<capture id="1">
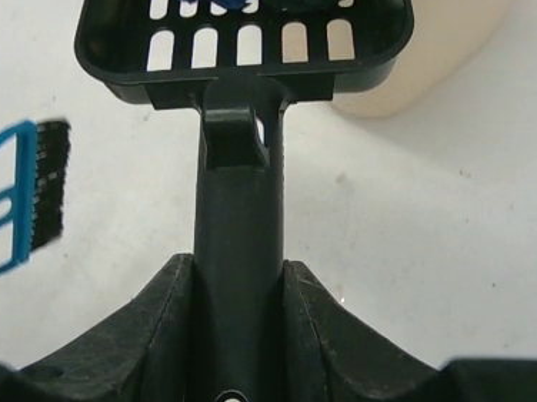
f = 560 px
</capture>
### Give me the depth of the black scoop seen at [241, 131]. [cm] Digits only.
13.0

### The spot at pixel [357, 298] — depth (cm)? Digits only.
46.3

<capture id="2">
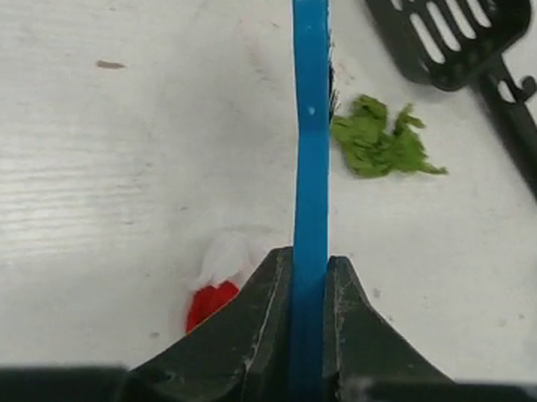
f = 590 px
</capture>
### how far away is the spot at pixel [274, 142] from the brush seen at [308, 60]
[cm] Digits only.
18.3

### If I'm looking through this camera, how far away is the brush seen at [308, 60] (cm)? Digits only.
13.5

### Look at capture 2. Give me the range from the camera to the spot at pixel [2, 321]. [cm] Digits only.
27.0

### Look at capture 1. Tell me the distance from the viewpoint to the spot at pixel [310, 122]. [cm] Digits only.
51.5

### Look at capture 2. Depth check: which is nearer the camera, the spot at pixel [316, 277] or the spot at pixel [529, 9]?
spot at pixel [316, 277]

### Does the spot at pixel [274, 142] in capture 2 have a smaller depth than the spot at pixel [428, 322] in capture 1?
yes

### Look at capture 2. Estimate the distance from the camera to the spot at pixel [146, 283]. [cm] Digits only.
29.1

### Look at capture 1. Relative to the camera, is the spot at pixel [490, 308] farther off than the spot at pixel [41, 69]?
no

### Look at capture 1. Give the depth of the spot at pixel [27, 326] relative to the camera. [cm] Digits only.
47.0

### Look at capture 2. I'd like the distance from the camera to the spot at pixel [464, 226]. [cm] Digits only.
35.4

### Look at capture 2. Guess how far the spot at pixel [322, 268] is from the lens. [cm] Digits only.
13.0

